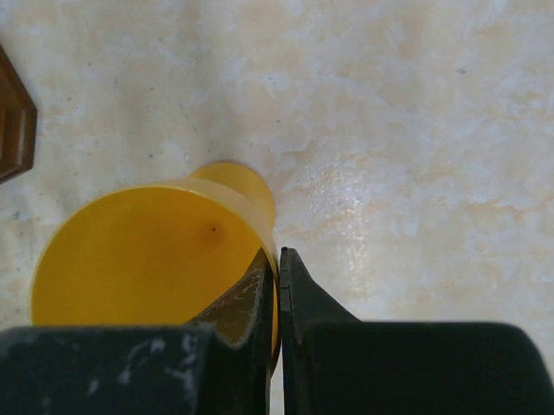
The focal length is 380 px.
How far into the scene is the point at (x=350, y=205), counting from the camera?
0.285 m.
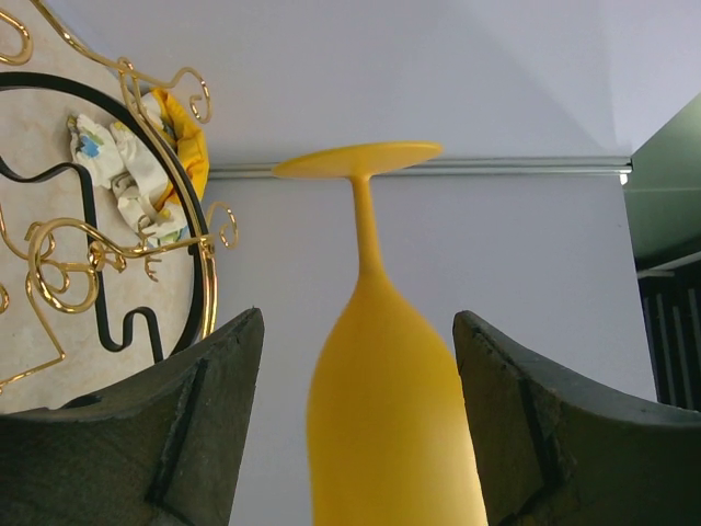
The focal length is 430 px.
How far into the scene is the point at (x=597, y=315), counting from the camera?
0.897 m.
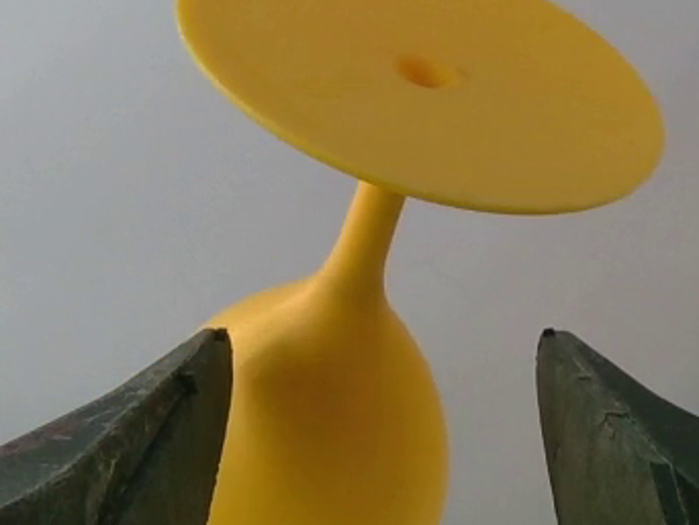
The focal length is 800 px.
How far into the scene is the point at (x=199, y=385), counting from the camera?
0.125 m.
